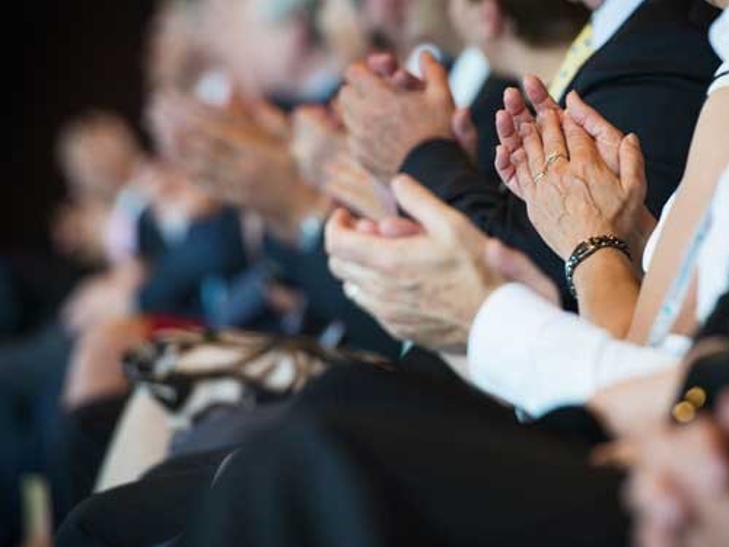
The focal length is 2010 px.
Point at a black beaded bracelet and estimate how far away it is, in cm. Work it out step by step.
Location: (588, 251)
Endpoints: (566, 273), (618, 238)
Size in pixels = √((618 − 566)² + (273 − 238)²) = 63 px
Physical size ≈ 5.8 cm
Depth = focal length × physical size / size in pixels = 2010 × 5.8 / 63 = 185.0 cm
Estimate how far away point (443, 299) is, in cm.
184.2
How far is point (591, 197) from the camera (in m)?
1.868
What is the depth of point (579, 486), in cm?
142.9
